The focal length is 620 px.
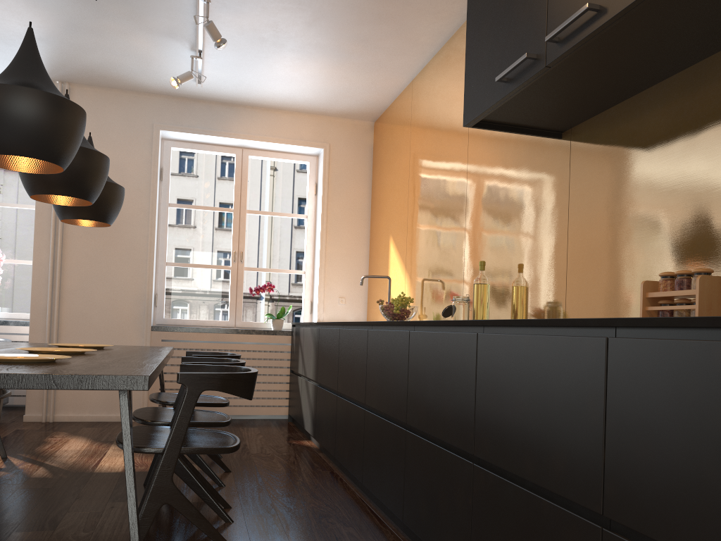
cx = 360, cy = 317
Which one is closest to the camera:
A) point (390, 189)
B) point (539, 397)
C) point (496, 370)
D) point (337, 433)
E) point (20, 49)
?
point (539, 397)

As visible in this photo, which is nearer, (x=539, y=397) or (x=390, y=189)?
(x=539, y=397)

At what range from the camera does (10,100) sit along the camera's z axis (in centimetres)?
213

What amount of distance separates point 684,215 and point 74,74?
470 cm

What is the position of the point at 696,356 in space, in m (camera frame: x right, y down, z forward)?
(0.59, 0.07, 1.09)

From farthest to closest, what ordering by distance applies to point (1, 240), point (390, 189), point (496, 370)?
point (1, 240) > point (390, 189) > point (496, 370)

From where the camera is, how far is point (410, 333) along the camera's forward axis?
2.53m

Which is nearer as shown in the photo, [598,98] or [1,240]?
[598,98]

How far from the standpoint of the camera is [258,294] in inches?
219

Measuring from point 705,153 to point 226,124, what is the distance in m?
4.34

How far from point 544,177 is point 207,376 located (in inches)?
70.5

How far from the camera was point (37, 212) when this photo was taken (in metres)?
5.08

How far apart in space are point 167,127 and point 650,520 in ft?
16.8

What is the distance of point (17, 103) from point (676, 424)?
7.30 ft

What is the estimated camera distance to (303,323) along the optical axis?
5.00 m

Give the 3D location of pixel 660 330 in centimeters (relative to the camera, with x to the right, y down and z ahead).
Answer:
(58, 3, 121)

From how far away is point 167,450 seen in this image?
7.08ft

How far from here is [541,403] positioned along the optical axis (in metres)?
1.56

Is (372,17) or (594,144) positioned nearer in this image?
(594,144)

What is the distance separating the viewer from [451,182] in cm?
398

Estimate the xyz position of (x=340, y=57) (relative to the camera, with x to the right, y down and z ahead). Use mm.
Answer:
(-144, -1862, 4461)

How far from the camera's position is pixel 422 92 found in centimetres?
459

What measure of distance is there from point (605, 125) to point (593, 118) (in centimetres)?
9
